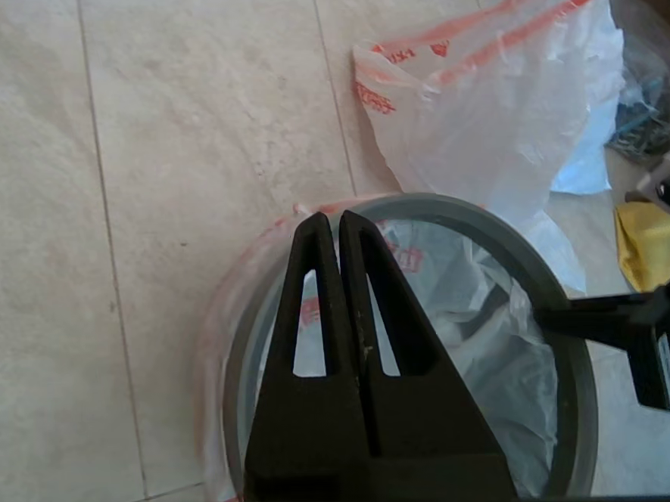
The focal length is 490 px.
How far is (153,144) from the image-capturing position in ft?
1.829

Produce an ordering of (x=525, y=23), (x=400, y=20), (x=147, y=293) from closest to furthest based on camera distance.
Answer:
(x=525, y=23)
(x=147, y=293)
(x=400, y=20)

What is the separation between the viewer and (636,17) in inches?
33.64

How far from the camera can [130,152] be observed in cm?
54.3

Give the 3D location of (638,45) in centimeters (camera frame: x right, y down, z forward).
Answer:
(47.7, -32.5, 81.9)

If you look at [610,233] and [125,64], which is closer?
[125,64]

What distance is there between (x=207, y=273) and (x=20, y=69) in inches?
11.96

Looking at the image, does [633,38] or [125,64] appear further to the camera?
[633,38]

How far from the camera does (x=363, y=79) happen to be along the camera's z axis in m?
0.659

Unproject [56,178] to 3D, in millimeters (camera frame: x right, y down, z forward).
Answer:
(-297, -78, 500)

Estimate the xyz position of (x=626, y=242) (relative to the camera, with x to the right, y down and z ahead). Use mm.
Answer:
(463, -14, 829)

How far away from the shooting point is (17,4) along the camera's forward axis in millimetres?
521

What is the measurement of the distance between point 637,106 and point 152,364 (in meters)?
0.804

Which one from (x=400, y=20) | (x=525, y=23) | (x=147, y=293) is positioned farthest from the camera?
(x=400, y=20)

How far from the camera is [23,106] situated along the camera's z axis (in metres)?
0.500

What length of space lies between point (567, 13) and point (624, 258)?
0.568 m

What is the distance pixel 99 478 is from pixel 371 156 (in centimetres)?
50.2

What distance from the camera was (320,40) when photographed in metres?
0.701

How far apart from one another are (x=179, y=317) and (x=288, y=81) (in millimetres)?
349

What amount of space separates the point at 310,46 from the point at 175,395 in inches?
19.51

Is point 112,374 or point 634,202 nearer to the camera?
point 112,374

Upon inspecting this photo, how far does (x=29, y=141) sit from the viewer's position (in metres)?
0.495

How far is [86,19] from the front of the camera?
555mm
